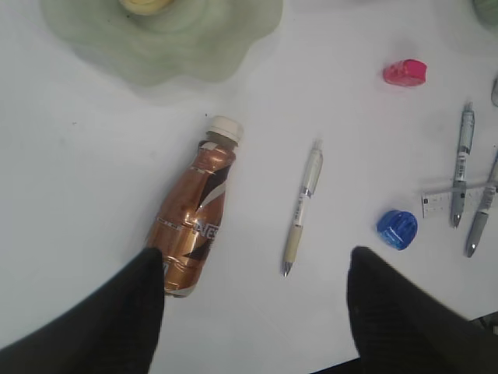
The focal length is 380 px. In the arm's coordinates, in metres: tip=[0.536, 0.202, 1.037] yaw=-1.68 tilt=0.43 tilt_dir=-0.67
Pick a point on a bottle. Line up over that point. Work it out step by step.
Bottle: pixel (184, 230)
Going straight down, the gripper lands at: (193, 209)
Offset right in the image ≈ -0.008 m
Offset up in the image ≈ -0.017 m
Image right, in the arm's axes = (cos(yaw), sin(yaw)) = (cos(-1.68), sin(-1.68)) = (-0.109, -0.994)
Image up, in the arm's axes = (-sin(yaw), cos(yaw)) = (0.994, -0.109)
Move = offset right × image right + offset up × image up = -0.008 × (-0.109, -0.994) + (-0.017) × (0.994, -0.109) = (-0.016, 0.010) m
Target = tip + move = (0.536, 0.202) + (-0.016, 0.010) = (0.520, 0.212) m
Distance to move = √((-0.016)² + 0.010²) = 0.019 m
Lined up to begin with (within 0.02 m)? 0.019 < 0.02, so yes
